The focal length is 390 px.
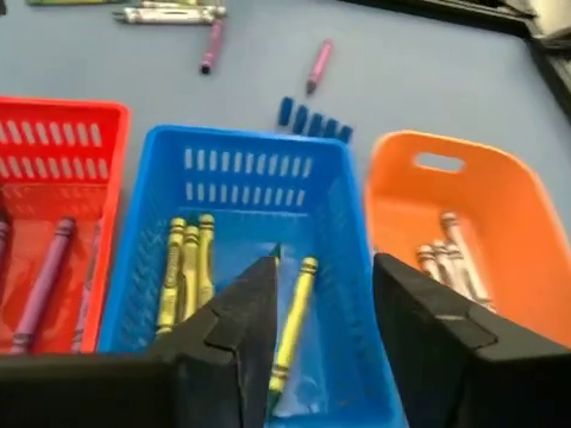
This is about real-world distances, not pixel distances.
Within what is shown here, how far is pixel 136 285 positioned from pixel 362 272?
0.336ft

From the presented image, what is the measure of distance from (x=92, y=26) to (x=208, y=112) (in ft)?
0.497

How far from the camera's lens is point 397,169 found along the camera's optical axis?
25.5 centimetres

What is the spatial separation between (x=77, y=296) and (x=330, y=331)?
0.439ft

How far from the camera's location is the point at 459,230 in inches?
10.47

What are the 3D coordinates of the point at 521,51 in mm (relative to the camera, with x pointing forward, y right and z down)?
(465, 287, -197)

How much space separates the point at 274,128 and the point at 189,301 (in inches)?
6.27

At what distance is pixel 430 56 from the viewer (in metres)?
0.419

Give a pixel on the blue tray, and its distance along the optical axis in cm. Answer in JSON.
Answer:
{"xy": [252, 249], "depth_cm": 23.8}

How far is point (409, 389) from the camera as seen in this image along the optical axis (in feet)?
0.270

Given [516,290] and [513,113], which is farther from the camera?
[513,113]

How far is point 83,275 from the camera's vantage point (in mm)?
210

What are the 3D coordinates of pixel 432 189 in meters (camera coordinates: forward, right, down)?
(0.269, 0.102, -0.017)

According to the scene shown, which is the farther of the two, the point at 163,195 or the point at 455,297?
the point at 163,195

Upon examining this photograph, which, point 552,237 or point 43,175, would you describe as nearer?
point 552,237

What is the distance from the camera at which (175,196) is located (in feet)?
0.776

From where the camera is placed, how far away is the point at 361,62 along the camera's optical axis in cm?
38.7

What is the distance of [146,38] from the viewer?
1.154 ft

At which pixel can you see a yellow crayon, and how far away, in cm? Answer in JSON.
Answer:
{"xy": [294, 312], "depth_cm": 21.1}
